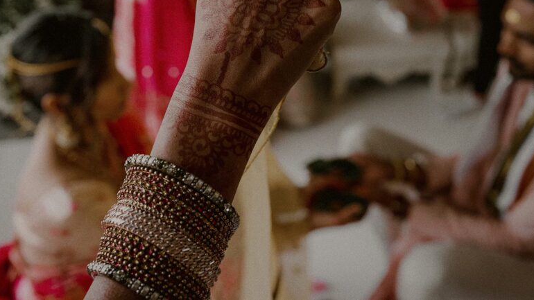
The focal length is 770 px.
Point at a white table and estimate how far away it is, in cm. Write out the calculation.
Position in the image: (398, 46)
Edges: (330, 42), (474, 53)
Apparent size = sqrt((474 - 330)**2 + (53 - 42)**2) = 144 px
Real size ~ 64.6 cm
Depth = focal length * real size / apparent size = 770 * 64.6 / 144 = 345.4 cm
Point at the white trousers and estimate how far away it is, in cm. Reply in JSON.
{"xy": [447, 258], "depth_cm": 190.1}
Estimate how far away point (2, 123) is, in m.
3.373
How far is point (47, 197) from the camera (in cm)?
167.8
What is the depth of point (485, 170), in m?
2.197
